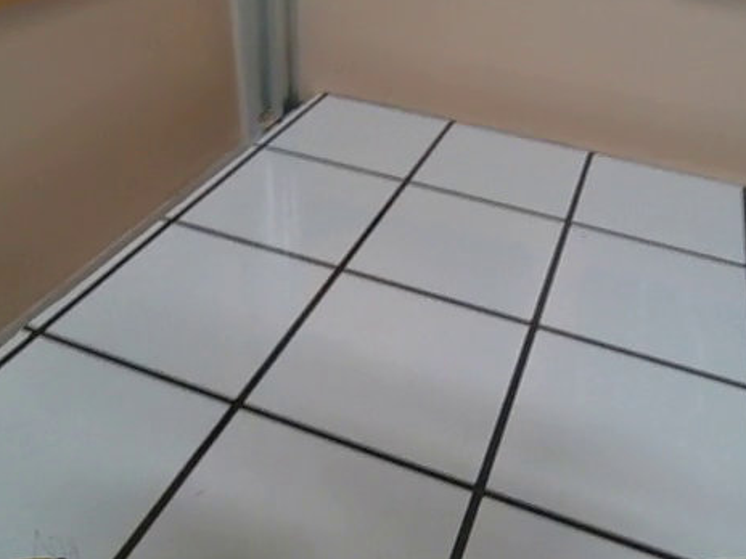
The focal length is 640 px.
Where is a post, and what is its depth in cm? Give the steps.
Pixel: (262, 44)
Edges: (237, 55), (293, 53)
Size in pixels = √((293 - 237)² + (55 - 53)²) = 56 px
True size ≈ 4.4 cm
Depth = focal length × true size / size in pixels = 640 × 4.4 / 56 = 50.3 cm
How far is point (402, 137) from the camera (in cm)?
43.4
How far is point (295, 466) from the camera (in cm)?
23.3
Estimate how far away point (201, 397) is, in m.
0.26
